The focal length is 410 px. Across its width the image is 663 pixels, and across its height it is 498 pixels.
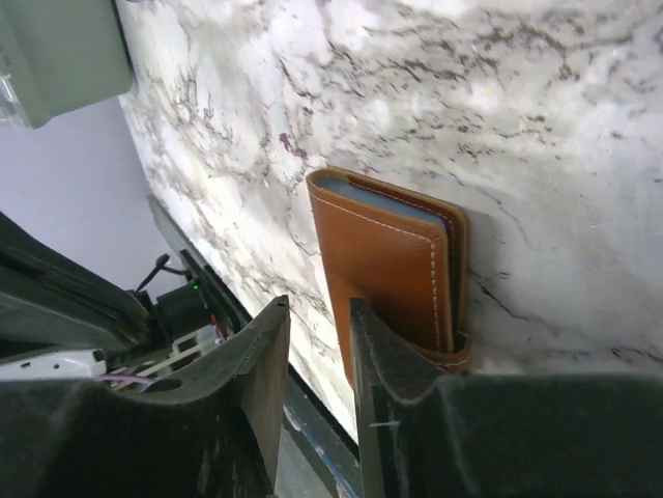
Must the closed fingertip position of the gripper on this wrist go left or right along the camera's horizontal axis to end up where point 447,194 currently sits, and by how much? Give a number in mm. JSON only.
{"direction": "right", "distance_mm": 40}

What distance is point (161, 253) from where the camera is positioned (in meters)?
0.804

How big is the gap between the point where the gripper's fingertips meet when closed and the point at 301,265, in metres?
0.095

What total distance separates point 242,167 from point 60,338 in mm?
152

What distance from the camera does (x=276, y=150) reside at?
21.2 centimetres

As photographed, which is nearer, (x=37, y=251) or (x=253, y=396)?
(x=253, y=396)

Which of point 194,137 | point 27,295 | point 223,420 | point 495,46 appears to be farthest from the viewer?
point 194,137

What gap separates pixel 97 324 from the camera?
0.135m

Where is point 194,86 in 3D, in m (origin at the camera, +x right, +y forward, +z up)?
(-0.098, 0.282, 0.115)

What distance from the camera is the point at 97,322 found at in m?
0.135

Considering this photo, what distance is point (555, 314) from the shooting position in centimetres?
10.7

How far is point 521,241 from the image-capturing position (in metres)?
0.107

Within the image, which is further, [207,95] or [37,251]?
[207,95]

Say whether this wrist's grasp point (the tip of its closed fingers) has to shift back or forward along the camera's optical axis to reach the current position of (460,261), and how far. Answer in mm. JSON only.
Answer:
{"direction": "back", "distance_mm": 24}

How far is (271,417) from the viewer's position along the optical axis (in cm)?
10.3

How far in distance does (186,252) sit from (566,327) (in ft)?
1.863

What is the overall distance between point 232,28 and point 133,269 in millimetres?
693

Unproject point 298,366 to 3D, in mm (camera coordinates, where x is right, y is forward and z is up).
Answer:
(-30, 335, -94)

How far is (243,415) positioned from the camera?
0.074 meters

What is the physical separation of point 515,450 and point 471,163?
0.094 meters

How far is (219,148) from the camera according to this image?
0.946ft

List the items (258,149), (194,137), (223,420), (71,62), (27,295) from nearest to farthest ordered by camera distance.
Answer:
1. (223,420)
2. (27,295)
3. (258,149)
4. (194,137)
5. (71,62)

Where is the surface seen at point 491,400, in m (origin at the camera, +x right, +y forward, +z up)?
(0.012, 0.032, -0.012)

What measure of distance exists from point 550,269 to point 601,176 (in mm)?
28

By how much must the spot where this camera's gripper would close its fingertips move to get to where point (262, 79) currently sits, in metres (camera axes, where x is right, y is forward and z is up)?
(-0.029, 0.044, 0.102)

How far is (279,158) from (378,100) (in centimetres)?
9.0

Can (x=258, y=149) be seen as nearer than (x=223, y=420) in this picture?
No
